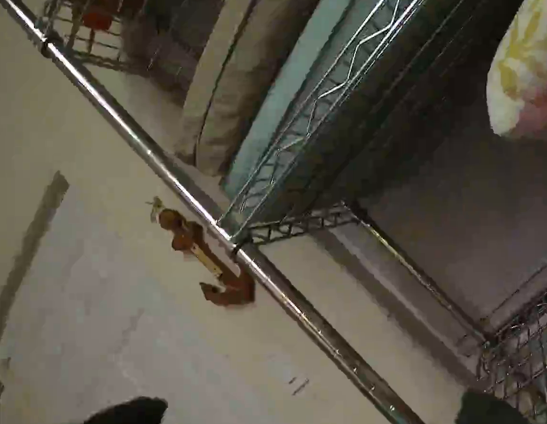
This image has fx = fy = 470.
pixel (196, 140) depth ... 23.1 in
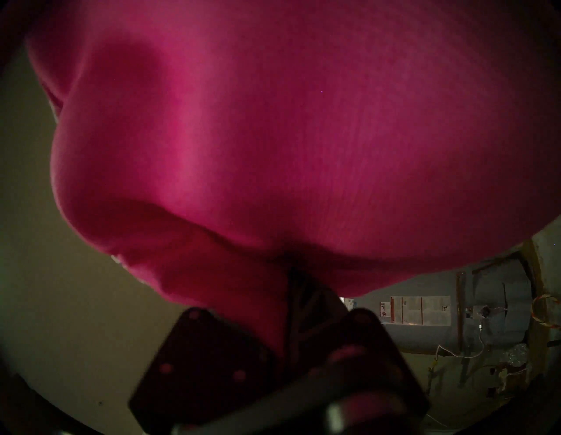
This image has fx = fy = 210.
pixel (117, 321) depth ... 55.0 in
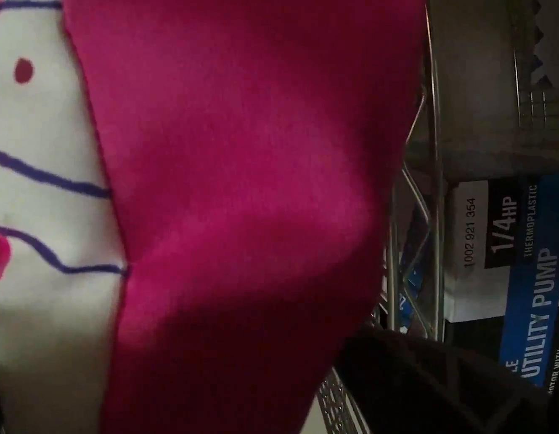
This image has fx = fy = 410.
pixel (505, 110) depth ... 26.2 in
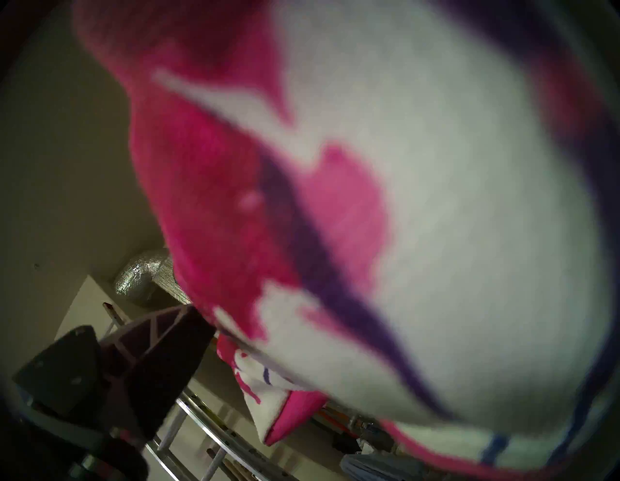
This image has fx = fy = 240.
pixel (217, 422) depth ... 39.8 in
